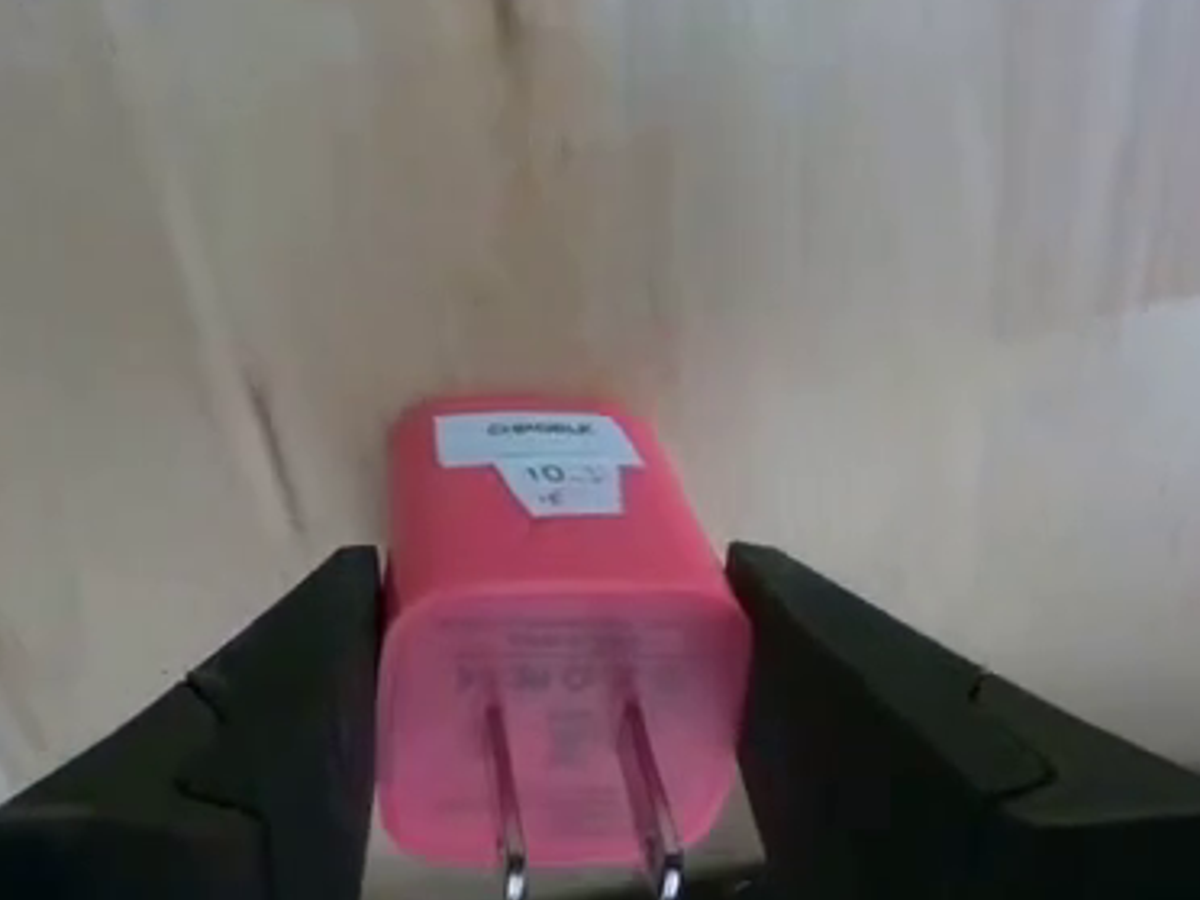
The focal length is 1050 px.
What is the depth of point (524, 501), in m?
0.10
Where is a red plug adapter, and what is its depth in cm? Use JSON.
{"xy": [566, 643], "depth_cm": 8.8}
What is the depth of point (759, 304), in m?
0.13
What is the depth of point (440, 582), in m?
0.09
